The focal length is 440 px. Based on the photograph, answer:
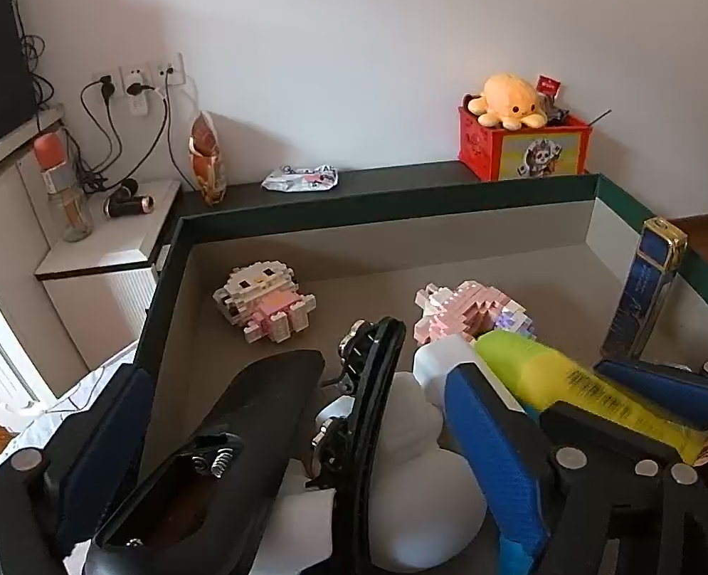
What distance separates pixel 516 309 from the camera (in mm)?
208

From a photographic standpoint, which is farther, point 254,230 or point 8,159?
point 8,159

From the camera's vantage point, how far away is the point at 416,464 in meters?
0.130

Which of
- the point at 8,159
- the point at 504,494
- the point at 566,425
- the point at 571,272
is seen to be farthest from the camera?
the point at 8,159

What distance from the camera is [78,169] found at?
1.006m

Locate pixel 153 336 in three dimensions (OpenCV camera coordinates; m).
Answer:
(-0.083, 0.022, 0.170)

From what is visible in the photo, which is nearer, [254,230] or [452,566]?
[452,566]

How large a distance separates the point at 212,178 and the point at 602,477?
1093mm

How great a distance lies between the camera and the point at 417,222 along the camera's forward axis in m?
0.260

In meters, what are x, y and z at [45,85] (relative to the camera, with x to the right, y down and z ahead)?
(-0.827, -0.541, 0.879)

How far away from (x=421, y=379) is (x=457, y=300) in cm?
5.7

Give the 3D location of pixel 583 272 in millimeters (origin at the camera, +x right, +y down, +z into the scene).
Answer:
(157, -7, 269)

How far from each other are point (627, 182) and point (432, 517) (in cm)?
168.4

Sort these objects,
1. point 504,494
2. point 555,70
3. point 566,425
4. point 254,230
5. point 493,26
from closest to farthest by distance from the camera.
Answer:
1. point 504,494
2. point 566,425
3. point 254,230
4. point 493,26
5. point 555,70

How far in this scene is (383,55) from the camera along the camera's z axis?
102.5cm

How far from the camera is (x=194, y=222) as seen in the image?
23.4 centimetres

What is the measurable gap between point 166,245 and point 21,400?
0.559 metres

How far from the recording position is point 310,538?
4.03 inches

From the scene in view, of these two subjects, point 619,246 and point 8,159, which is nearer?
point 619,246

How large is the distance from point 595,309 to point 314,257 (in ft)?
0.580

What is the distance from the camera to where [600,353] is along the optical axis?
21.1 centimetres

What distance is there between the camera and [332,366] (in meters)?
0.217

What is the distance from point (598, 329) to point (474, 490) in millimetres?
146
